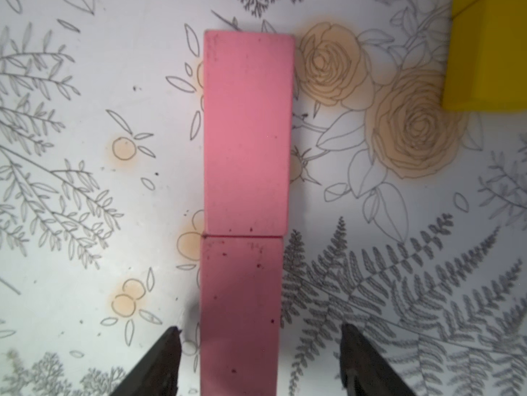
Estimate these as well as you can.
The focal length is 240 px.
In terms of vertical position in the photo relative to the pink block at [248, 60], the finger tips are further down.
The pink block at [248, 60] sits 9.4 centimetres from the gripper's fingertips.
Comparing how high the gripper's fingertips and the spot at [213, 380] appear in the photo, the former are higher.
